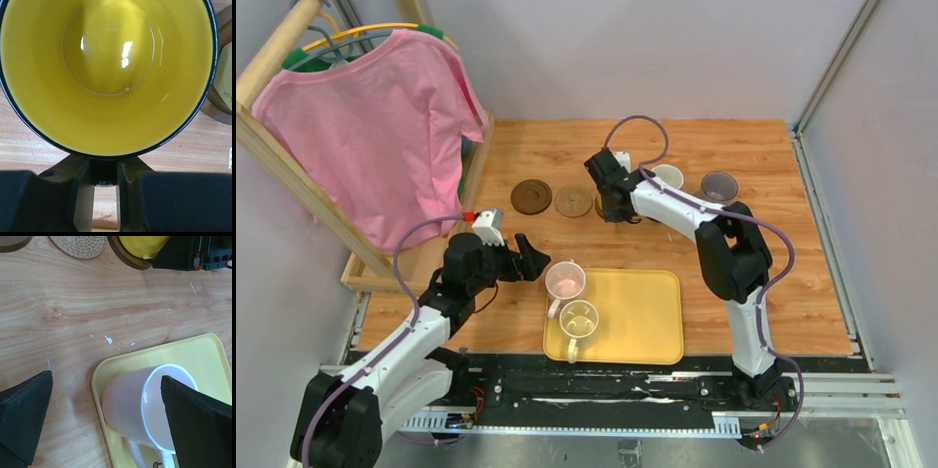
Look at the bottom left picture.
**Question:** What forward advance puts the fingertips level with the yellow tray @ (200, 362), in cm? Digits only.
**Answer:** 14.3

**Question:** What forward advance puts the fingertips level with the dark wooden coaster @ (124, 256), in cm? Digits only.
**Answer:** 24.0

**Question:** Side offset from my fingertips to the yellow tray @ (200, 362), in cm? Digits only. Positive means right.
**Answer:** 17.9

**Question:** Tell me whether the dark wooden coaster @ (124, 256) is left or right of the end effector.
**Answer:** right

